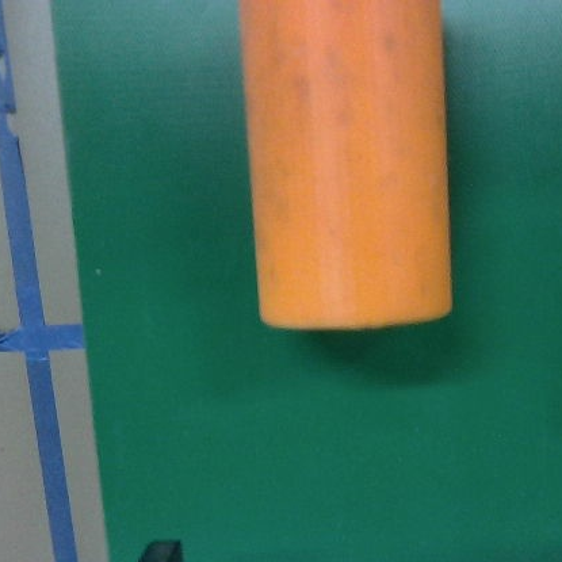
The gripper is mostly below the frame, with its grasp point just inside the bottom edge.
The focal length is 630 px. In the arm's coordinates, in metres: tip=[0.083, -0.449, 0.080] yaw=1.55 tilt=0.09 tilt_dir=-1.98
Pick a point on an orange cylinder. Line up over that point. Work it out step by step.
Orange cylinder: at (343, 75)
Going straight down, the gripper lands at: (370, 530)
Offset right in the picture ≈ -0.002 m
Offset up in the picture ≈ 0.108 m
Picture right, in the arm's axes = (cos(yaw), sin(yaw)) = (cos(1.55), sin(1.55)) = (0.021, 1.000)
Picture up, in the arm's axes = (-sin(yaw), cos(yaw)) = (-1.000, 0.021)
Move = offset right * picture right + offset up * picture up = -0.002 * (0.021, 1.000) + 0.108 * (-1.000, 0.021) = (-0.108, 0.000) m
Target = tip + move = (0.083, -0.449) + (-0.108, 0.000) = (-0.025, -0.449) m
Distance to move = sqrt((-0.108)^2 + 0.000^2) = 0.108 m
Lined up to begin with (within 0.02 m)? 0.108 >= 0.02, so no
